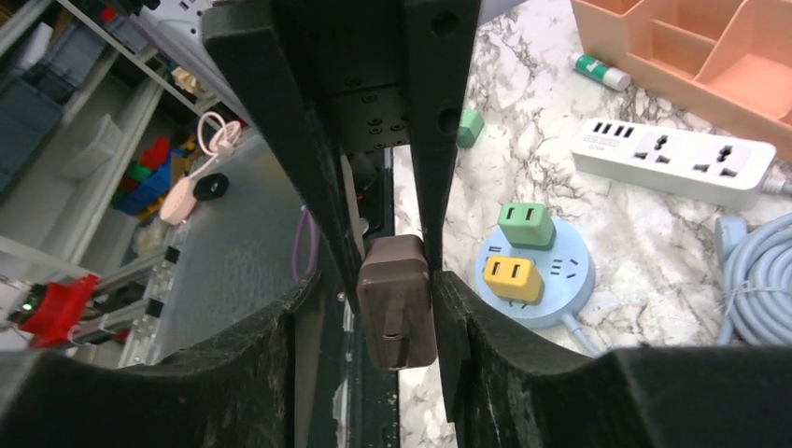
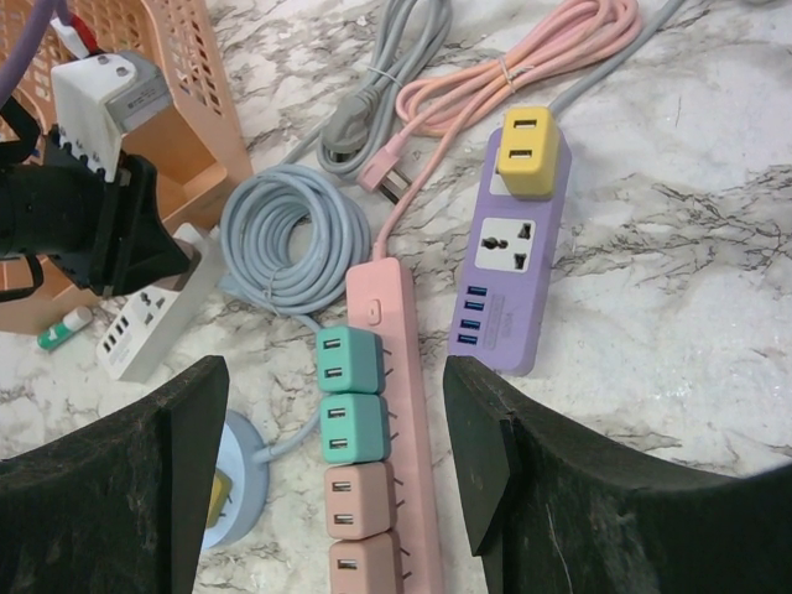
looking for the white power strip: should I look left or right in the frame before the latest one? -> right
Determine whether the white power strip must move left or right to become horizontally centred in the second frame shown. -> right
